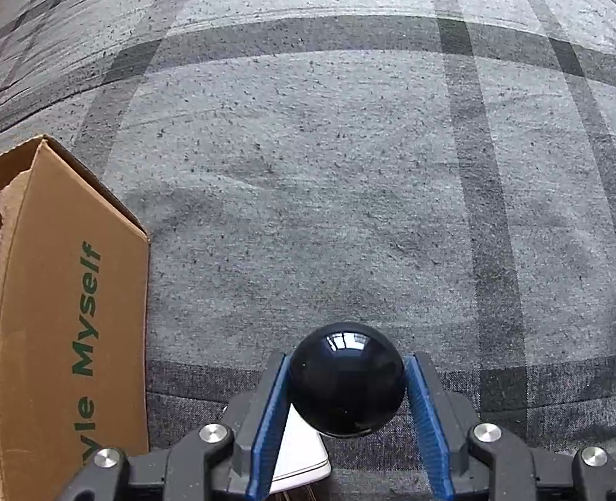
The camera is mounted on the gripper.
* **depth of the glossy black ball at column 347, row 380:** 9.8 cm
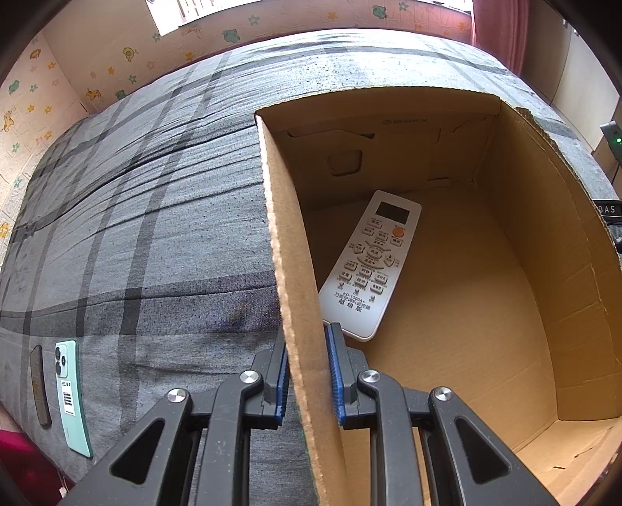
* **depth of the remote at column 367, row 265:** 17.1 cm
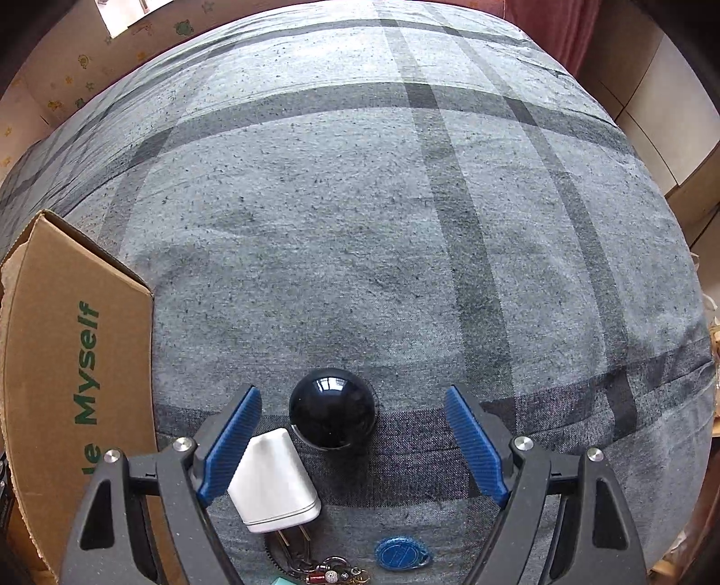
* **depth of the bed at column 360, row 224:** 16.5 cm
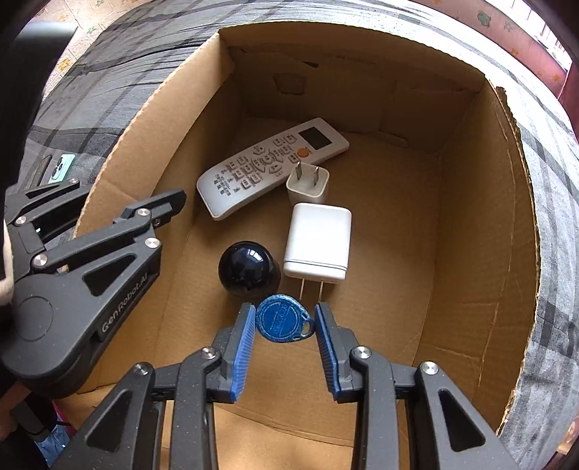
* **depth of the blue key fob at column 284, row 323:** 11.3 cm
